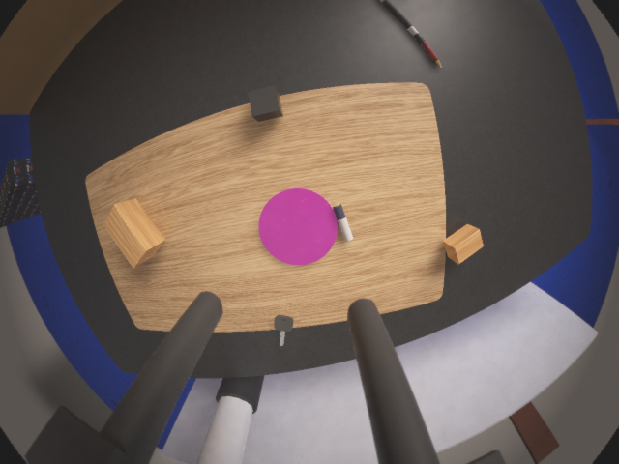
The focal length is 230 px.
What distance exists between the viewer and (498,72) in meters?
0.198

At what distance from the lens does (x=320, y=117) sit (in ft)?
0.770

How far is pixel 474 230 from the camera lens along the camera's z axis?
241 millimetres

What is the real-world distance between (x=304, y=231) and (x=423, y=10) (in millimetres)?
365

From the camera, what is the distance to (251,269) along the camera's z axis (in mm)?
287

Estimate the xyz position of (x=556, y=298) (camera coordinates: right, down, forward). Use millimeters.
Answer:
(2420, 649, 1197)

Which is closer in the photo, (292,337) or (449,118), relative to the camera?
(449,118)

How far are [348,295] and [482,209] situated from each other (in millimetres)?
229

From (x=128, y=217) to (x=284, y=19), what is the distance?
32.5 cm

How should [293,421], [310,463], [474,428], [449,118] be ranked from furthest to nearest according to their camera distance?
[293,421] → [310,463] → [474,428] → [449,118]

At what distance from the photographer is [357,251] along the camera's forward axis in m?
0.277

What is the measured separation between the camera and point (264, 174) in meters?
0.254

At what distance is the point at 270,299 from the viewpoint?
298mm

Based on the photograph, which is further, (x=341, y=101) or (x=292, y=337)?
(x=292, y=337)

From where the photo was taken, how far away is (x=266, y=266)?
28.5 centimetres

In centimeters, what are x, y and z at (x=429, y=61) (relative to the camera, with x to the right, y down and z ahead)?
(15.6, -22.1, 20.7)

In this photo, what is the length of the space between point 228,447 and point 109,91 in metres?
0.608
